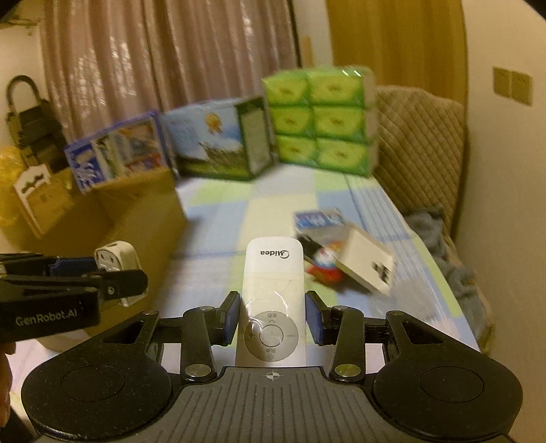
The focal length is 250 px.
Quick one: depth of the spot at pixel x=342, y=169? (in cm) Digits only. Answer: 59.3
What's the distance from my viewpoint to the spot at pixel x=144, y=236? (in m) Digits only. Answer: 0.345
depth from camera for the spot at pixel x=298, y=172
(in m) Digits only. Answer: 0.640
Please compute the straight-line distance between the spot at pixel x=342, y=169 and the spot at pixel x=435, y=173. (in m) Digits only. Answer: 0.392
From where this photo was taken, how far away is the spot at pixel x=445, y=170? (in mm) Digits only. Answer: 698
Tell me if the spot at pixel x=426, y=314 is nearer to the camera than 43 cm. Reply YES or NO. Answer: YES
